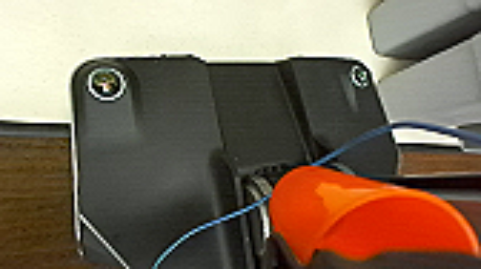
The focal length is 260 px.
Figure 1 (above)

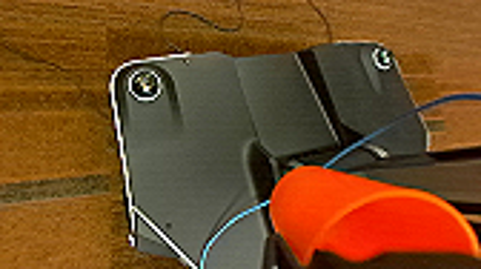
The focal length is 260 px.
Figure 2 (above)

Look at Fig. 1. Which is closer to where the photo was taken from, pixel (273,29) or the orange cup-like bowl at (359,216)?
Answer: The orange cup-like bowl at (359,216)
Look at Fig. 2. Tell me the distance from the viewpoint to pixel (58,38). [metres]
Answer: About 0.594 metres
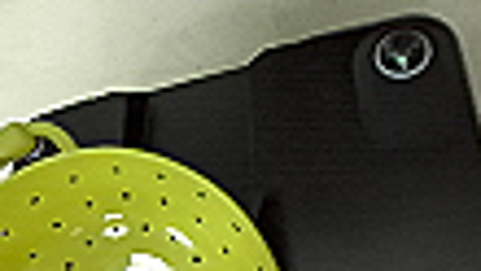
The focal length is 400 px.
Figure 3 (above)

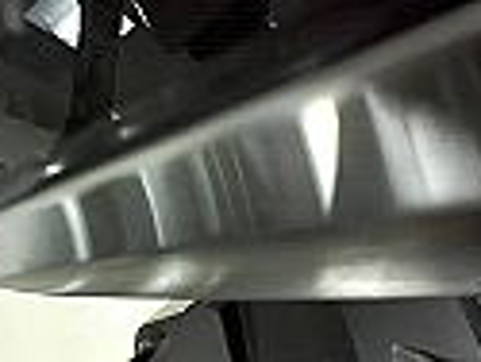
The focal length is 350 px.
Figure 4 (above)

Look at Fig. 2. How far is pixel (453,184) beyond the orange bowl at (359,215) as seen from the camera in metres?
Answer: About 0.056 metres
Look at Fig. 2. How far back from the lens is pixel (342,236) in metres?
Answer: About 0.162 metres
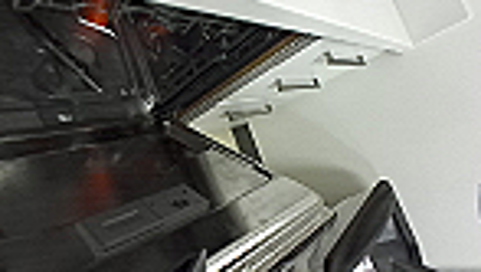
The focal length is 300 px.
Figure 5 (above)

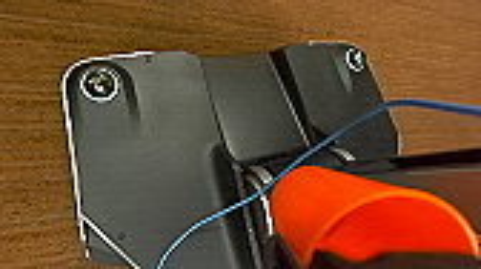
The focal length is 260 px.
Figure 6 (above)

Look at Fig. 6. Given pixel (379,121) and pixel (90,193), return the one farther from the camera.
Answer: Pixel (379,121)
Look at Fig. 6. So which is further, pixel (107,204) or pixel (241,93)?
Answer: Pixel (241,93)
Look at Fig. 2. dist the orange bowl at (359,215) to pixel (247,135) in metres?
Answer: About 0.308 metres
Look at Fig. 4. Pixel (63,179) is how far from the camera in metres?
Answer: About 0.109 metres
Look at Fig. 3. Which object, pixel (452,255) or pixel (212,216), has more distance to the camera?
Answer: Pixel (452,255)
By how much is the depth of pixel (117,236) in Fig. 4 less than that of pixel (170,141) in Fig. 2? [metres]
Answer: 0.328 metres
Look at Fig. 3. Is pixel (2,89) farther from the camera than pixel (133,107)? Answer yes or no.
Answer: Yes
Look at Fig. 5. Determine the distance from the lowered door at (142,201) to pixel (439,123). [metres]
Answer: About 0.930 metres
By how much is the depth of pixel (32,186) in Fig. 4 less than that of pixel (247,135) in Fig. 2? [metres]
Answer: 0.339 metres
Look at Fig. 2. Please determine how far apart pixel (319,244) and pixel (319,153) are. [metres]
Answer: About 0.426 metres
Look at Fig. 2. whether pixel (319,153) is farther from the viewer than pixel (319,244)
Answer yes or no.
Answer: Yes
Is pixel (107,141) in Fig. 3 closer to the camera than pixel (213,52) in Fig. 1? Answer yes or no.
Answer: Yes
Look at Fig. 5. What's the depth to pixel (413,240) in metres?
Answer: About 0.986 metres
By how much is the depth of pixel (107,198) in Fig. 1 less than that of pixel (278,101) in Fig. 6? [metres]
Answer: 0.187 metres
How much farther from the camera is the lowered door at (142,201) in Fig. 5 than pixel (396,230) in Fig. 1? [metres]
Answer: 0.366 metres
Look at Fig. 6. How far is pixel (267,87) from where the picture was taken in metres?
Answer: About 0.564 metres
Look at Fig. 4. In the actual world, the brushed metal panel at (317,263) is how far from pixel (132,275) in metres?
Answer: About 0.060 metres
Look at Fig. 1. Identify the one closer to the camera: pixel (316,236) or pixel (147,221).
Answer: Pixel (316,236)
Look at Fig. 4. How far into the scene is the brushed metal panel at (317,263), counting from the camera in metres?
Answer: About 0.080 metres
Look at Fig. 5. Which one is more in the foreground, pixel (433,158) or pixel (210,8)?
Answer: Pixel (210,8)
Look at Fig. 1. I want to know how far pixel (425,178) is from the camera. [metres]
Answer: About 0.253 metres
